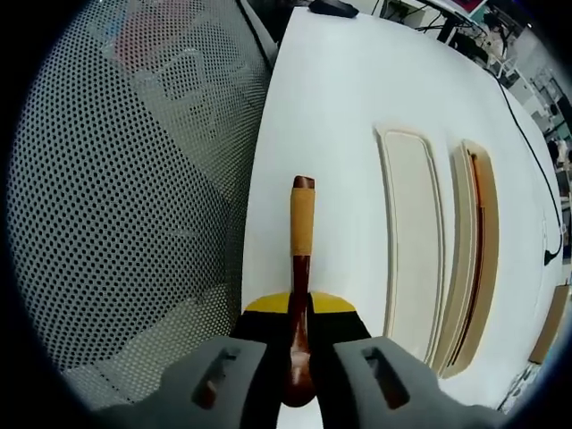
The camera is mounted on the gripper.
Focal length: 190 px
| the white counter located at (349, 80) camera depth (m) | 0.163 |
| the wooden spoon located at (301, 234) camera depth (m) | 0.110 |
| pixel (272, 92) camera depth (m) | 0.160 |
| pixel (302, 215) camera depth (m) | 0.110 |
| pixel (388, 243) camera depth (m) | 0.127 |
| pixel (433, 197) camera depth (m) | 0.133 |
